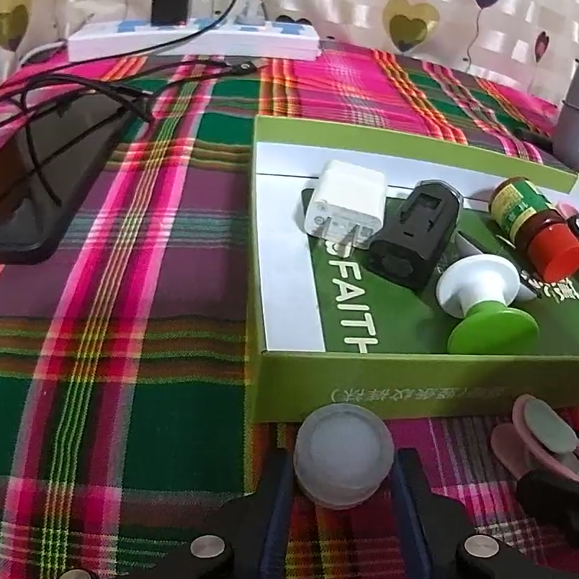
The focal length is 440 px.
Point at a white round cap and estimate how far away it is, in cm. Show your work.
Pixel: (343, 465)
Endpoints: (311, 499), (370, 411)
Apparent size = sqrt((370 - 311)^2 + (499 - 411)^2) = 106 px
Physical size: about 3.0 cm
Depth = focal length * physical size / apparent size = 440 * 3.0 / 106 = 12.5 cm
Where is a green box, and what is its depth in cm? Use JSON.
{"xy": [483, 387], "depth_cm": 13.5}
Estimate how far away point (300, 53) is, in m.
0.36
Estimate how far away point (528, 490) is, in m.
0.13
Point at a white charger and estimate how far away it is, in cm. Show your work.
Pixel: (345, 206)
Endpoints: (309, 199), (383, 220)
Apparent size = sqrt((383 - 309)^2 + (220 - 199)^2) = 77 px
Physical size: about 3.2 cm
Depth = focal length * physical size / apparent size = 440 * 3.2 / 77 = 18.3 cm
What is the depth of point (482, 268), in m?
0.16
